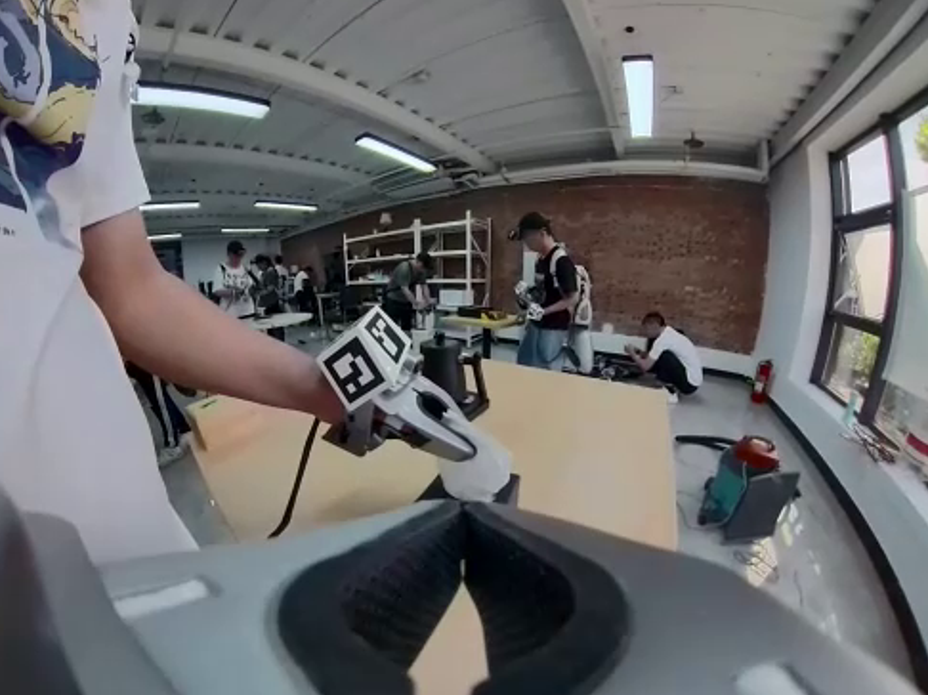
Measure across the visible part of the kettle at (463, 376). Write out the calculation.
Actual size ≈ 20.4 cm
Edges: (429, 343), (488, 401)
Size in pixels = √((488 - 429)² + (401 - 343)²) = 83 px
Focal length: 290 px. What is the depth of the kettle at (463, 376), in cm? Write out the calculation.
Depth = focal length · actual size / size in pixels = 290 · 20.4 / 83 = 71.3 cm
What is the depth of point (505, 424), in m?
0.689
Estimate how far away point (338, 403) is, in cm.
31.0
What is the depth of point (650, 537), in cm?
34.2
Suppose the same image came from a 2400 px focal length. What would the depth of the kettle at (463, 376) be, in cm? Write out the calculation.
Depth = focal length · actual size / size in pixels = 2400 · 20.4 / 83 = 589.9 cm
